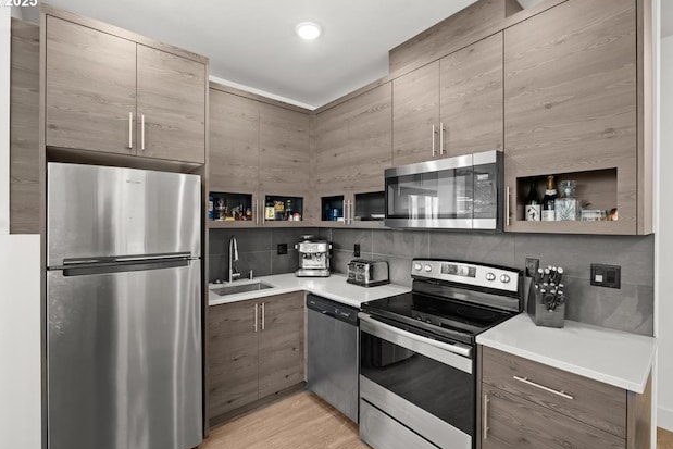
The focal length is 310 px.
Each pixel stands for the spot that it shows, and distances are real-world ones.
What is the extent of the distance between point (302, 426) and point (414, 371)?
3.26 feet

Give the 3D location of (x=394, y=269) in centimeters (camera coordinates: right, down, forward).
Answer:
(48, 37, 260)

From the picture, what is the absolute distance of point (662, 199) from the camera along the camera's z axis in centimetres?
210

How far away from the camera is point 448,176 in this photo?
1.84 m

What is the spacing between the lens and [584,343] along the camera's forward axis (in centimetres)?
136

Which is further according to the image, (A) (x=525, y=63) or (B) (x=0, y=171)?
(A) (x=525, y=63)

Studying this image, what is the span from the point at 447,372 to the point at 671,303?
171 cm

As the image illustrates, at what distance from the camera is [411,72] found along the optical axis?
82.5 inches

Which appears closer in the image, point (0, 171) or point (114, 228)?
point (0, 171)

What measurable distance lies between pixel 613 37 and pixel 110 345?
107 inches

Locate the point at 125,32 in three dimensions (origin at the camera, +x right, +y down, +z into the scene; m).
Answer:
(-1.12, -1.03, 1.66)

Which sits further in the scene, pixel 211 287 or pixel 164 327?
pixel 211 287

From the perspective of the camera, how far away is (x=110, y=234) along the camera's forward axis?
1.56 meters

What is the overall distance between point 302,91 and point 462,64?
5.43 ft

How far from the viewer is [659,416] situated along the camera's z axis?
6.86 ft

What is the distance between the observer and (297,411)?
231 cm

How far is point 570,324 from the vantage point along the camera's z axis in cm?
159

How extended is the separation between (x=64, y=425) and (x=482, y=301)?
2278 millimetres

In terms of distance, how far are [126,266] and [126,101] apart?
2.90ft

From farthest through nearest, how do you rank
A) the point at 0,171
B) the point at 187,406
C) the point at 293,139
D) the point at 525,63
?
the point at 293,139, the point at 187,406, the point at 525,63, the point at 0,171

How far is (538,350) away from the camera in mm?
1262

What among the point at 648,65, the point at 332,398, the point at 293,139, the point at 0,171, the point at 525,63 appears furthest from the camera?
the point at 293,139

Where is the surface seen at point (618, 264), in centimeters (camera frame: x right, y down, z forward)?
(137, 20, 154)
